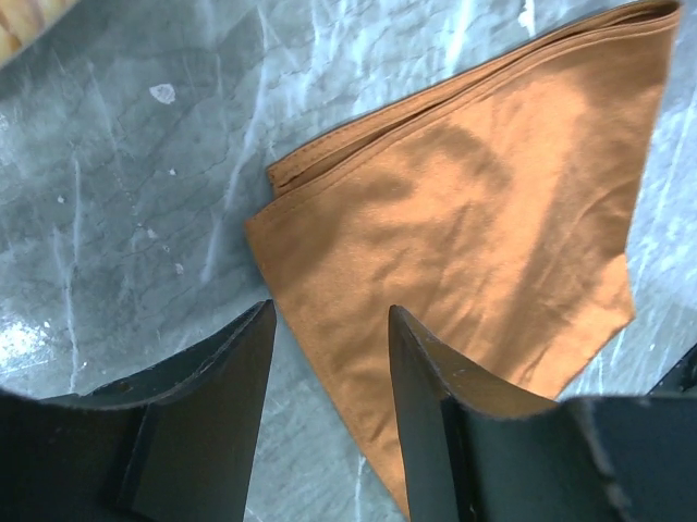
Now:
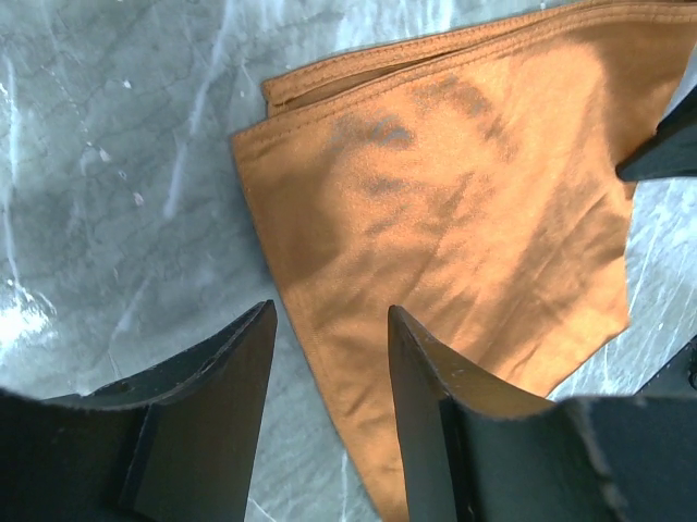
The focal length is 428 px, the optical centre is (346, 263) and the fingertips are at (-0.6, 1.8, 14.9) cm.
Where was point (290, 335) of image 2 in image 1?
[310, 378]
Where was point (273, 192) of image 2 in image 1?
[284, 261]
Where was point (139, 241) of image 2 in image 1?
[179, 305]
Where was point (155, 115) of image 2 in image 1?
[195, 196]
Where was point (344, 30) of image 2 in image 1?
[358, 109]
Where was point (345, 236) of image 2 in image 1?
[354, 285]
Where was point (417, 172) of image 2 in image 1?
[415, 217]
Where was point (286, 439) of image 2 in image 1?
[305, 473]
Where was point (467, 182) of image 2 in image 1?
[463, 216]
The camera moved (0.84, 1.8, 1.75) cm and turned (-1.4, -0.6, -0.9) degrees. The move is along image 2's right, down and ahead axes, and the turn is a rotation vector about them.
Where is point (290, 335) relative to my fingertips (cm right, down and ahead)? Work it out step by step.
Match in image 1: (310, 378)
Lens distortion: small
With the camera's turn undone = (310, 378) rotated by (1.4, 0.6, 0.9) degrees = (313, 366)
Shift in y = 366 - 335 = 31 px
Pixels from centre = 366 - 263 = 103 px
Depth = (focal length * move down - pixels from centre * move ahead) / shift = (428 * 1.8 - 103 * 1.75) / 31 = (770.4 - 180.25) / 31 = 590.15 / 31 = 19.0 cm
Right of the camera = (x - centre x) * depth / focal length = (290 - 346) * 19.0 / 428 = -2.5 cm
Down from the camera = (y - centre y) * depth / focal length = (335 - 263) * 19.0 / 428 = 3.2 cm
Offset = (right, down, depth) - fingertips = (-2.5, 3.2, 19.0) - (-0.6, 1.8, 14.9) = (-1.9, 1.4, 4.1) cm
Between the fingers? no
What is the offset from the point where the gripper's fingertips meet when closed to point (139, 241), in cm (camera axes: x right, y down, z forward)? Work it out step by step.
Match in image 1: (179, 305)
Lens distortion: small
With the camera's turn undone = (179, 305) rotated by (1.4, 0.6, 0.9) degrees = (184, 292)
Shift in y = 292 - 241 = 51 px
Pixels from centre = 292 - 263 = 29 px
Depth = (focal length * move down - pixels from centre * move ahead) / shift = (428 * 1.8 - 29 * 1.75) / 51 = (770.4 - 50.75) / 51 = 719.65 / 51 = 14.1 cm
Right of the camera = (x - centre x) * depth / focal length = (139 - 346) * 14.1 / 428 = -6.8 cm
Down from the camera = (y - centre y) * depth / focal length = (241 - 263) * 14.1 / 428 = -0.7 cm
Offset = (right, down, depth) - fingertips = (-6.8, -0.7, 14.1) - (-0.6, 1.8, 14.9) = (-6.2, -2.5, -0.8) cm
Between the fingers? no
